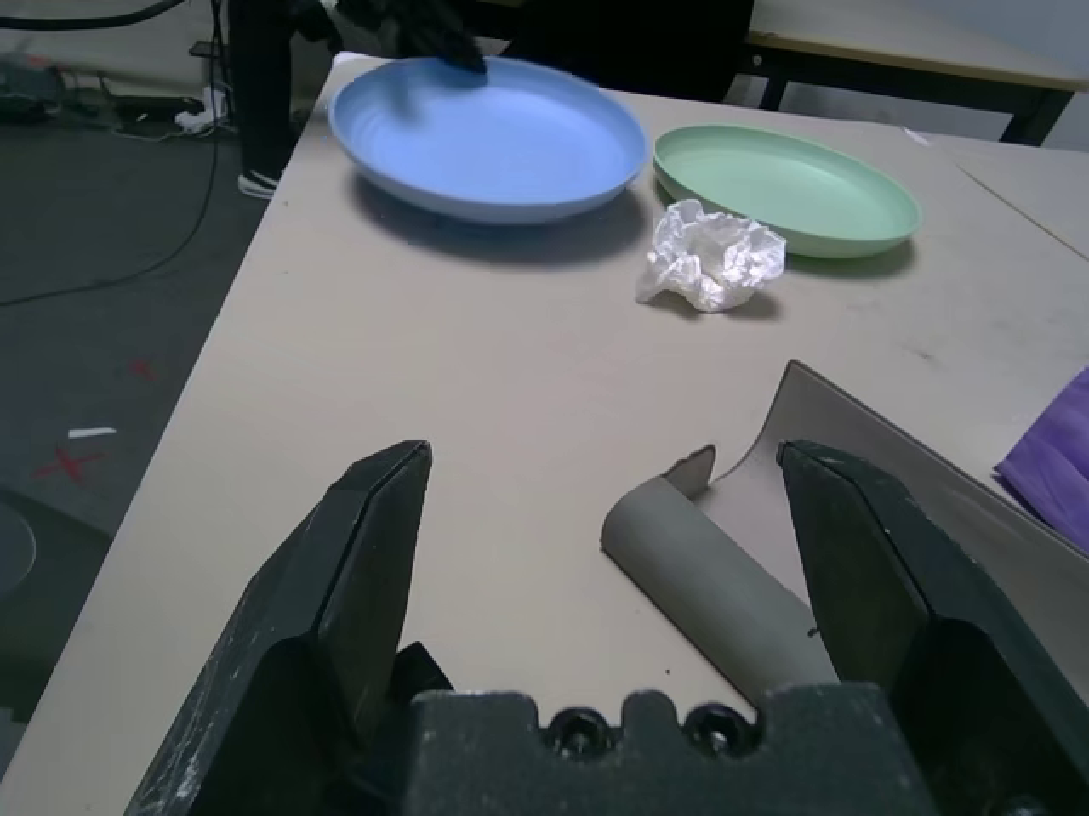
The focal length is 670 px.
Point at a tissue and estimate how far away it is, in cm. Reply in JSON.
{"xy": [712, 259], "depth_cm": 36.6}
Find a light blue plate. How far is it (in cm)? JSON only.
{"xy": [523, 143], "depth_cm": 47.8}
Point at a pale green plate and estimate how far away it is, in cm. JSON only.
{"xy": [838, 208], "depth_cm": 49.6}
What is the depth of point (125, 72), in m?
2.23
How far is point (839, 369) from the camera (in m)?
0.34
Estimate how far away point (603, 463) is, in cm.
26.3
